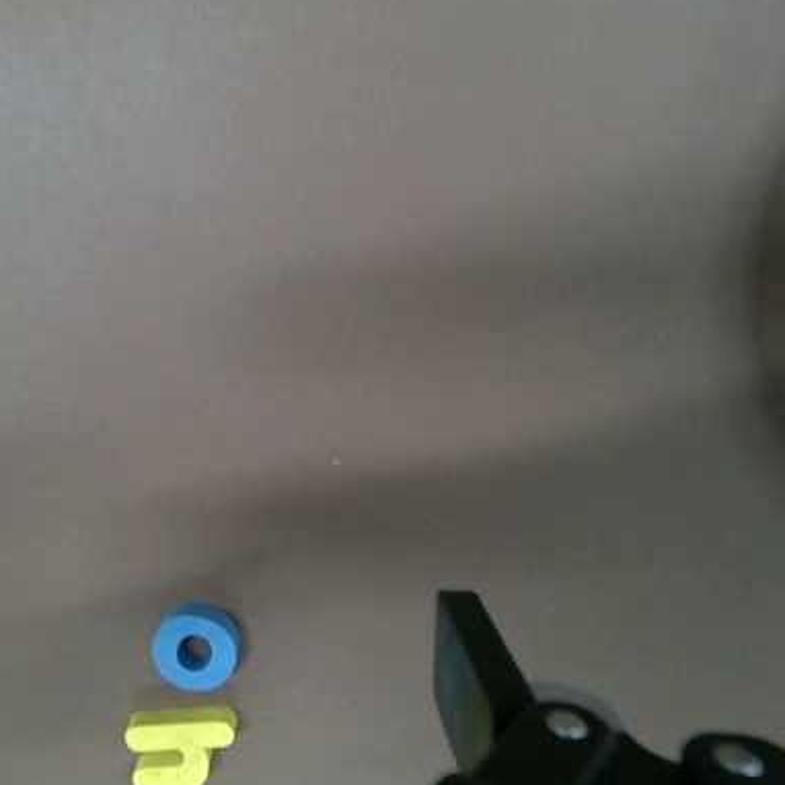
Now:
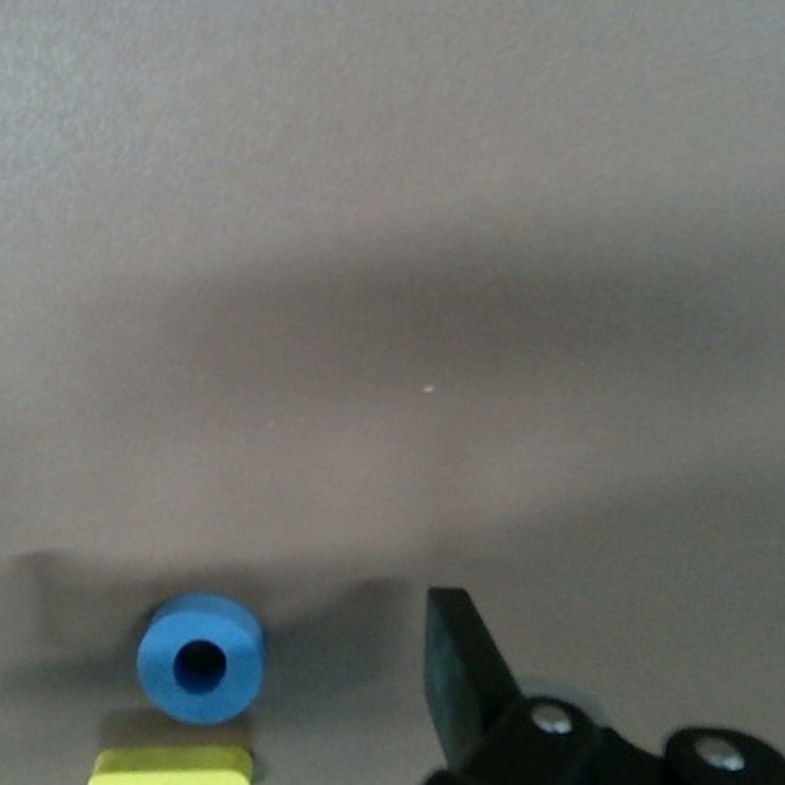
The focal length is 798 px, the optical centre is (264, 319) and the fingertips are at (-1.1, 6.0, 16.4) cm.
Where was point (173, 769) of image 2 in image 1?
[181, 722]
